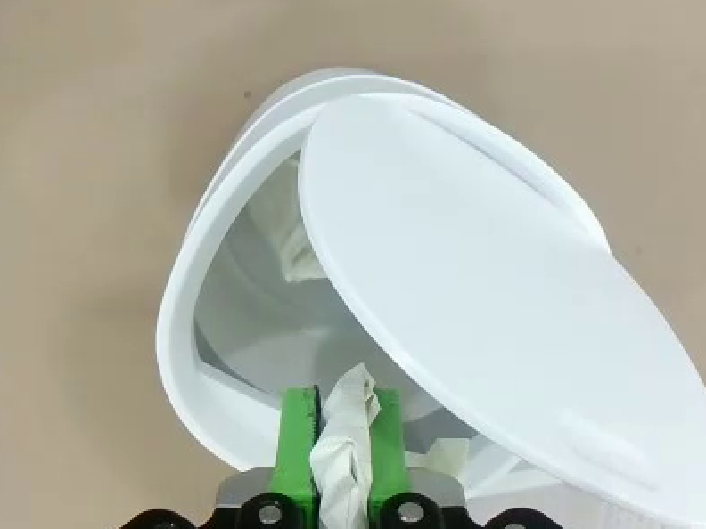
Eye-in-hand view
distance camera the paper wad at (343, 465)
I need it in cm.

12.5

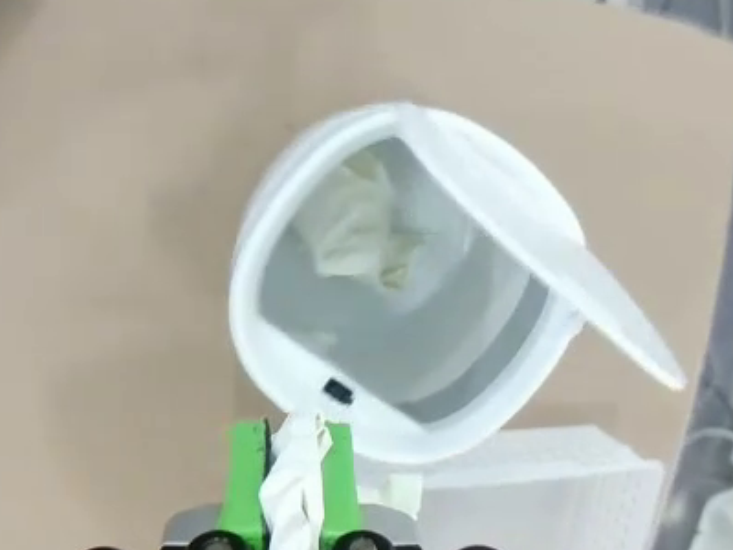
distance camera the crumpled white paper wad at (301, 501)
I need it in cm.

12.4

